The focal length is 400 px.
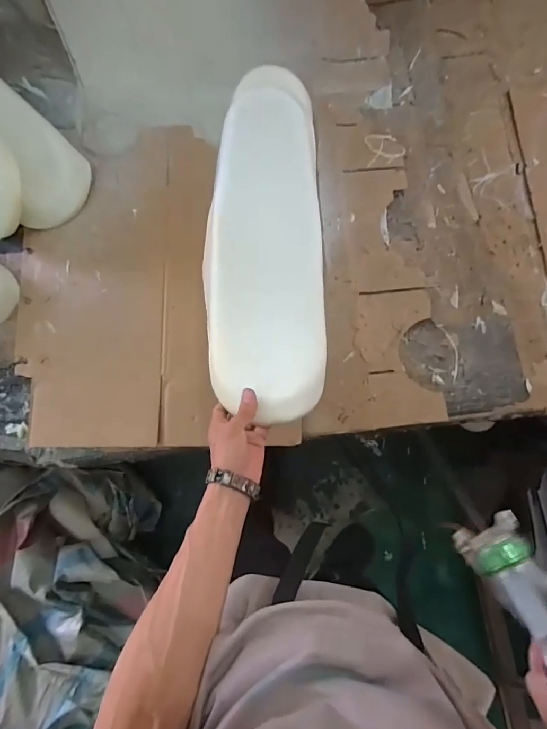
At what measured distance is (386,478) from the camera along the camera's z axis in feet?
4.608

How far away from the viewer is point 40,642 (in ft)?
3.604

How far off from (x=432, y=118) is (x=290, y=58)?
30.8 centimetres

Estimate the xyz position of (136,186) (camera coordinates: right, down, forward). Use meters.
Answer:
(-0.259, -0.337, 0.758)

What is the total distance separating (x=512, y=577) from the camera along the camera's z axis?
0.697 feet

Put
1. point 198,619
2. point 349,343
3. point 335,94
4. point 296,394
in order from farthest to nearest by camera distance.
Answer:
1. point 335,94
2. point 349,343
3. point 296,394
4. point 198,619

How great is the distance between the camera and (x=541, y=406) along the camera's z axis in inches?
27.52

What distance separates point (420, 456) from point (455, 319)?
30.08 inches

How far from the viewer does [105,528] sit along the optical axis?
124.6 cm

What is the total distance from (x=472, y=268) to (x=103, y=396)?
2.413 ft

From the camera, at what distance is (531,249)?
763 mm

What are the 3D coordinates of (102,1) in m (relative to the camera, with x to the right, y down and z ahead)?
(-0.299, -0.634, 0.700)

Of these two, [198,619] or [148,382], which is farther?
[148,382]

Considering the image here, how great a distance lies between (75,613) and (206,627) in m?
0.973

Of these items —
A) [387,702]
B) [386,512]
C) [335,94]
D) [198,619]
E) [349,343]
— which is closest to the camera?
[387,702]

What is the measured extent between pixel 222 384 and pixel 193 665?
0.311 m

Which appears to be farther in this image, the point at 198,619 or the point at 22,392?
the point at 22,392

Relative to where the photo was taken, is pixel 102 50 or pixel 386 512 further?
pixel 386 512

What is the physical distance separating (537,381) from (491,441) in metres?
0.594

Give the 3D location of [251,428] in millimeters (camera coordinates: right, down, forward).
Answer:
(-31, 90, 566)

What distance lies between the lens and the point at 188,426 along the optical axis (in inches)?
27.22

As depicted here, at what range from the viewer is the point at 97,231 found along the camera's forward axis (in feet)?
2.455

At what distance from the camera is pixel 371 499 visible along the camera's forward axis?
1.313m
